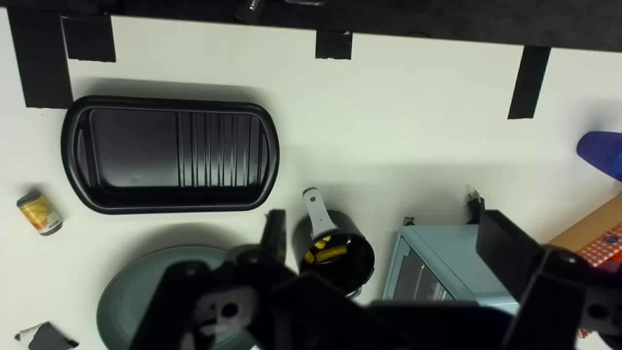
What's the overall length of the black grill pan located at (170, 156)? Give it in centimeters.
Approx. 25.7 centimeters.
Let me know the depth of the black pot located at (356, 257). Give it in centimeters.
Approx. 53.8 centimeters.
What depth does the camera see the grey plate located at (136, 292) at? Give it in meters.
Approx. 0.546 meters.
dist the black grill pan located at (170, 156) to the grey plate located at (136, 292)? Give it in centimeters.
Approx. 23.1 centimeters.
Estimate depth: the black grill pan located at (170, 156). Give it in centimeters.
Approx. 47.3 centimeters.
